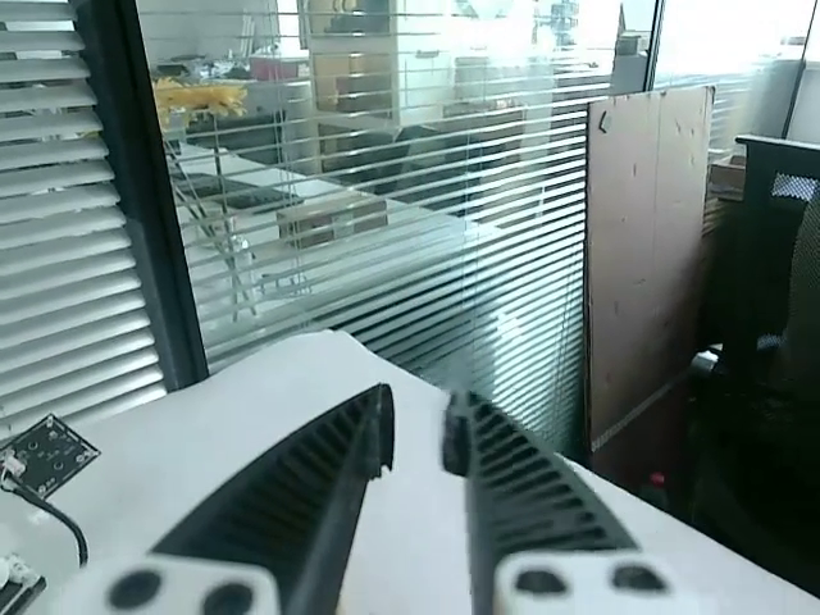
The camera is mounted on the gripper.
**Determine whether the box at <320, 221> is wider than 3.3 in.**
Nope.

